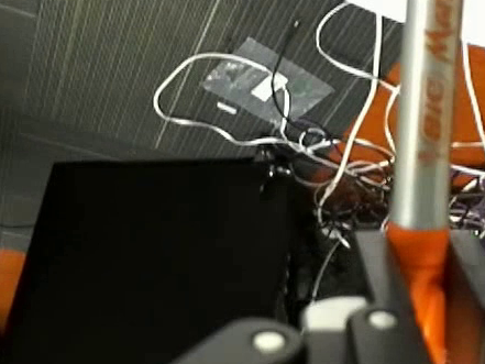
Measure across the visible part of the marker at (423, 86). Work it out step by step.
True size ≈ 1.0 cm
Endpoints: (400, 86), (454, 88)
Apparent size = sqrt((454 - 400)^2 + (88 - 86)^2) = 54 px
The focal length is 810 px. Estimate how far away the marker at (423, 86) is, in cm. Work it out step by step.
Distance = focal length * true size / apparent size = 810 * 1.0 / 54 = 15.0 cm
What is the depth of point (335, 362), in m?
0.125
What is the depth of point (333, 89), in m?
1.558
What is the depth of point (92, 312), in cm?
158.9
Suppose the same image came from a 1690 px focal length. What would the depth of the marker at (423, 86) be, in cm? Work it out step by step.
Distance = focal length * true size / apparent size = 1690 * 1.0 / 54 = 31.3 cm
